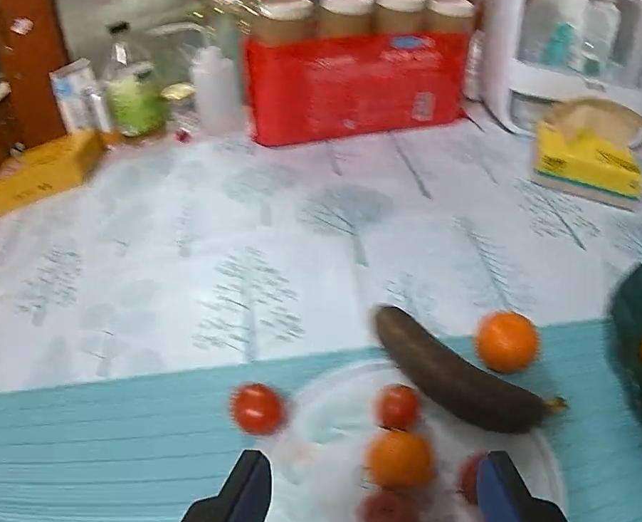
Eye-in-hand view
(1) Which sits in front relative to the camera, the surface at [159, 38] or the blackened banana at [460, 381]? Answer in a sentence.
Solution: The blackened banana at [460, 381] sits closer.
(2) Any idea how far the surface at [227, 20] is from the blackened banana at [460, 381] in centimetres? Roughly is fine. Tell me briefly.
Solution: Estimated: 53 cm.
(3) Tell me how far it is between the white storage case at [581, 32] and the tomato at [258, 408]. Give it in centimetres. Roughly is fine. Answer in a sentence.
Solution: They're about 65 cm apart.
